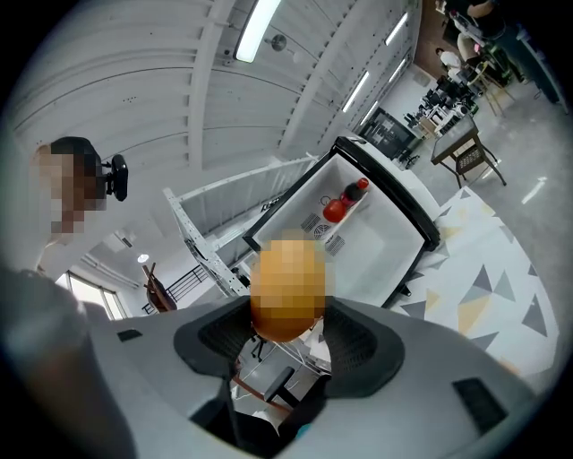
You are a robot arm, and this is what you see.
Between the spot at pixel column 233, row 306 and the spot at pixel column 321, row 153, the one lying at greater depth is the spot at pixel column 321, row 153.
In this image, the depth of the spot at pixel column 320, row 351 is roughly 398 millimeters.
The spot at pixel column 226, row 192 is at a depth of 1055 millimeters.
In camera coordinates, the spot at pixel column 282, row 174 has a depth of 1610 millimeters.
